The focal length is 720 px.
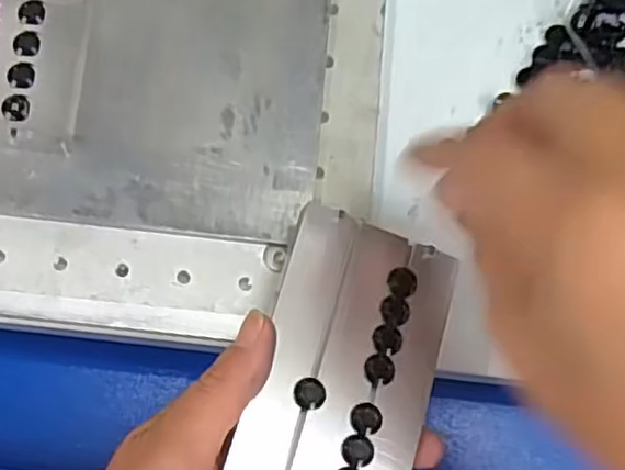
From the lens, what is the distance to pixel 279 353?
0.809 feet

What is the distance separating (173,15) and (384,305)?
0.507 feet

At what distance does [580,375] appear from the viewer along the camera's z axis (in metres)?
0.195

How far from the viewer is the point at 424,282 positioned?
0.897ft

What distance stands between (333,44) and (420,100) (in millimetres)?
45

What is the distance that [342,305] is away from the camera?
0.855ft

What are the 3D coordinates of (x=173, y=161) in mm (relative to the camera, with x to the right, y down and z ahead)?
(-58, -29, 293)

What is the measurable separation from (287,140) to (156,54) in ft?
0.219

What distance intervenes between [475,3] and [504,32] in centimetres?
1.9

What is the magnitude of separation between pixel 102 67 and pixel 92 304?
0.099 m

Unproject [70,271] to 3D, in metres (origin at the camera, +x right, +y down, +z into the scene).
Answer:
(-0.098, 0.015, 0.277)

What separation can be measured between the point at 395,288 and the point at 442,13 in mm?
142

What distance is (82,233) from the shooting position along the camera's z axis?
0.282 metres

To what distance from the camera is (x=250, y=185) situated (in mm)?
296

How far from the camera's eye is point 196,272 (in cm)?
28.6

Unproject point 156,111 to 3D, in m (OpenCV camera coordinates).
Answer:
(-0.066, -0.050, 0.299)

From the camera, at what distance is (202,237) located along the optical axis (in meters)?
0.288

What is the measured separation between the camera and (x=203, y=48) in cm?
31.2
